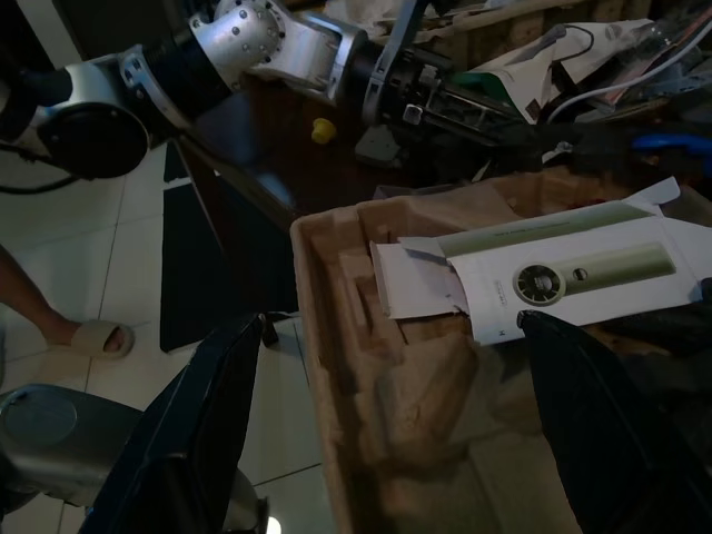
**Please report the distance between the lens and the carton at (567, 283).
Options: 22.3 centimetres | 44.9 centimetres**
22.3 centimetres

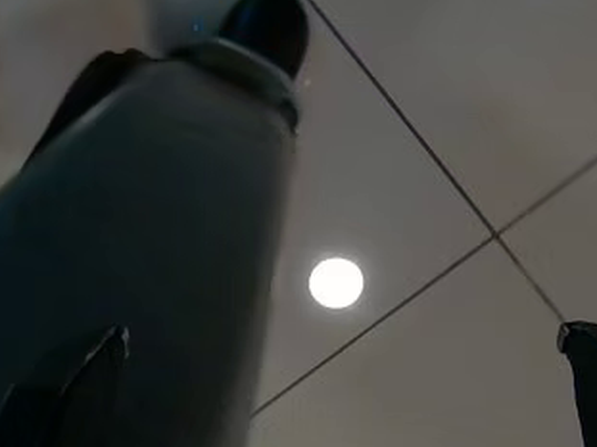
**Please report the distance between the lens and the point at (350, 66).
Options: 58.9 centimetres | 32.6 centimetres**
58.9 centimetres

